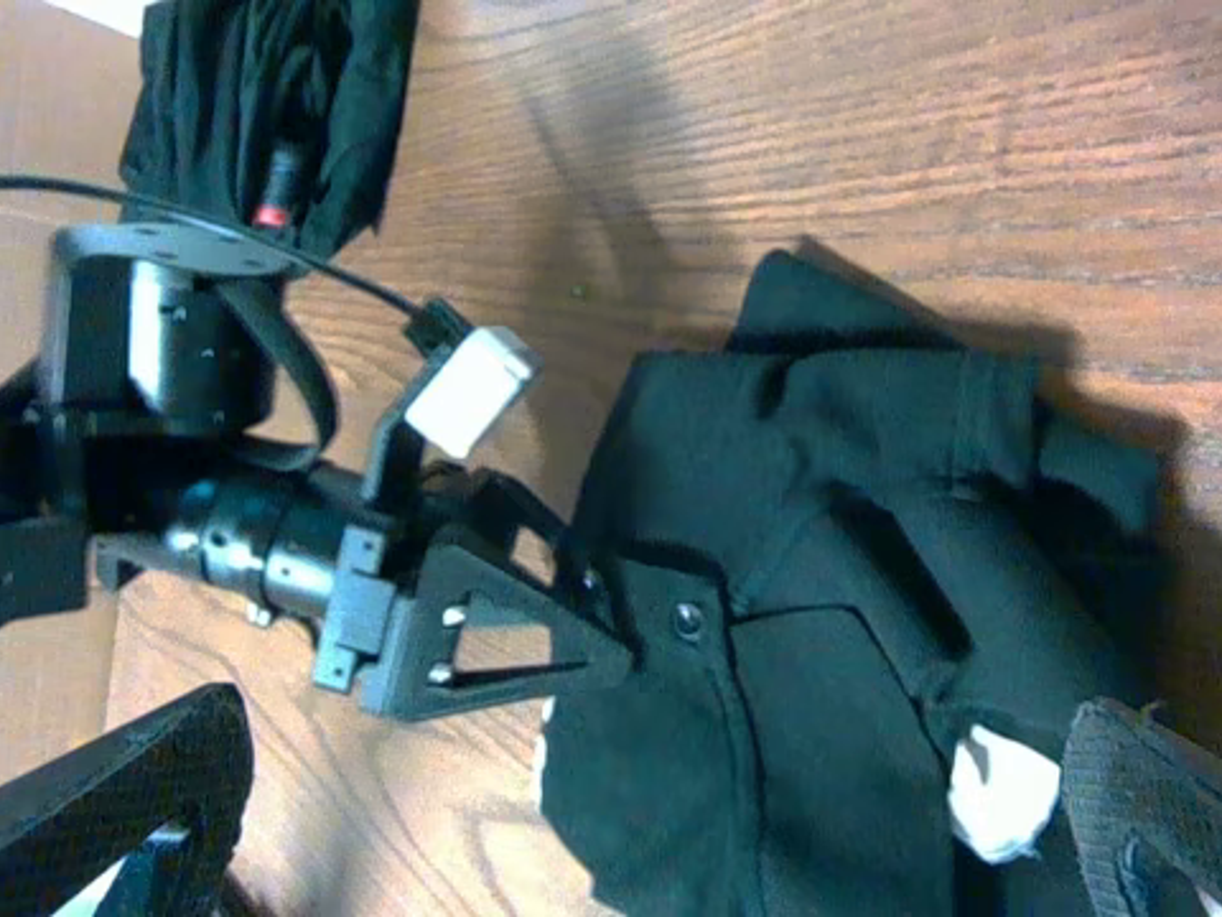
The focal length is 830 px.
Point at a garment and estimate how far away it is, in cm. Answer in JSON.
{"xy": [861, 531], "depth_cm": 24.2}
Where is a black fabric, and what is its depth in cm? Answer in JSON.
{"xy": [268, 72], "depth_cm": 51.0}
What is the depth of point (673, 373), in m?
0.307
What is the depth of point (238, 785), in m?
0.094
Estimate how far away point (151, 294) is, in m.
0.257
